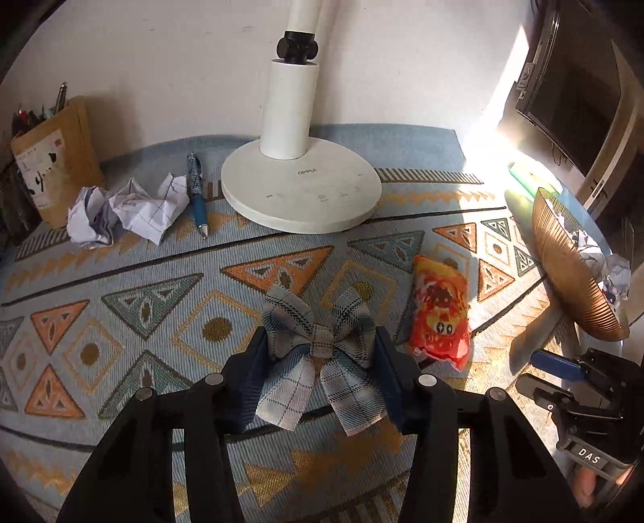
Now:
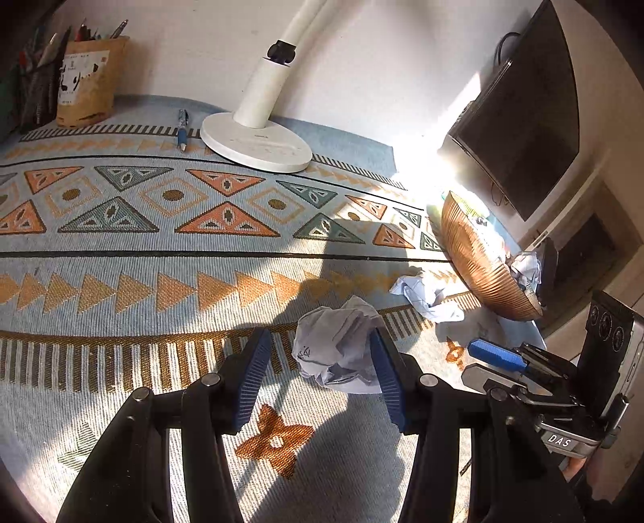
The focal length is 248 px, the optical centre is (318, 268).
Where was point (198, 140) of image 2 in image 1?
[222, 202]
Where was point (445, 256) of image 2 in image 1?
[539, 271]
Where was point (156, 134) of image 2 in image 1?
hidden
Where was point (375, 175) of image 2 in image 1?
[448, 175]
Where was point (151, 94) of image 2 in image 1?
[145, 146]
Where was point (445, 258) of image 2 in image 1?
[540, 274]
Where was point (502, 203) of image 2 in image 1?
[562, 161]
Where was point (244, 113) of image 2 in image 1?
[273, 142]
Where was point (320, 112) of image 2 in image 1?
[367, 109]
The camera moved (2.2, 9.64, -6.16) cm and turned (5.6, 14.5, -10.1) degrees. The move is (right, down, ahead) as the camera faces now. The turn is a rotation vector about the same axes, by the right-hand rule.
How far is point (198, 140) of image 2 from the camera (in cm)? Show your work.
Same point in image 1: (222, 202)
Lens distortion: too large to triangulate
Estimated depth ≈ 24.2 cm
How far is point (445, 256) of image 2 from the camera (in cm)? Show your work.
Same point in image 1: (539, 271)
Lens distortion: too large to triangulate
Estimated depth ≈ 36.2 cm
